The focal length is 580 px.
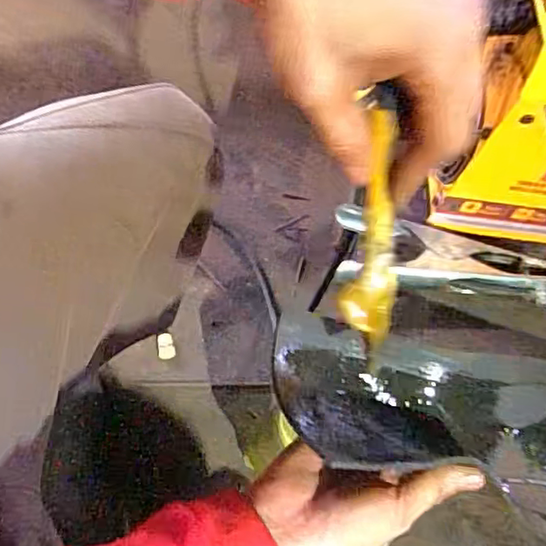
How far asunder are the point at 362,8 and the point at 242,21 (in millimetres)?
781

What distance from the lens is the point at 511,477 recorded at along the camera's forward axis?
0.38 meters

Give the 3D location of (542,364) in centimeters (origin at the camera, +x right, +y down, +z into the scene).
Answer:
(17.6, 6.0, 40.3)

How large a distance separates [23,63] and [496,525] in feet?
3.15

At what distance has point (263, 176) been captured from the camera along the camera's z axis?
0.86 metres

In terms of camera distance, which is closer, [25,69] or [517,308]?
[517,308]

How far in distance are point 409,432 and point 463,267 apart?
142mm

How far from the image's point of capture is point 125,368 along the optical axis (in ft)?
2.30

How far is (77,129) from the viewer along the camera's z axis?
17.58 inches

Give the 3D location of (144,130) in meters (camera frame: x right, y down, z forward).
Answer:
(-0.106, -0.117, 0.468)

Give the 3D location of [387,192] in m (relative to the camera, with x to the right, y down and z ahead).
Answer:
(0.053, -0.038, 0.279)

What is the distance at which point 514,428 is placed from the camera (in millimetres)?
394

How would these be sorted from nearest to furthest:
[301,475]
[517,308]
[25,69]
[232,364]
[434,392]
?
1. [301,475]
2. [434,392]
3. [517,308]
4. [232,364]
5. [25,69]

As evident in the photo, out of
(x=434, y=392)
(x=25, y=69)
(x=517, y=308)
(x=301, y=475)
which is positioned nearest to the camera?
(x=301, y=475)

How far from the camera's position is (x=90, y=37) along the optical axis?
0.96 meters

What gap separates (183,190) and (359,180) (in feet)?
0.84

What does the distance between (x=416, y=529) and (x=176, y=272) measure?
1.317ft

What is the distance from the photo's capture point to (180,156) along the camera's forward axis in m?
0.49

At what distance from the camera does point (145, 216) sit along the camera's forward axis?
48.7 cm

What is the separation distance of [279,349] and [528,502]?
187 mm

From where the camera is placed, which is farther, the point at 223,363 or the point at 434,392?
the point at 223,363

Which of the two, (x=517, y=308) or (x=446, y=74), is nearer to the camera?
(x=446, y=74)

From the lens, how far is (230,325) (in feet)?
2.43
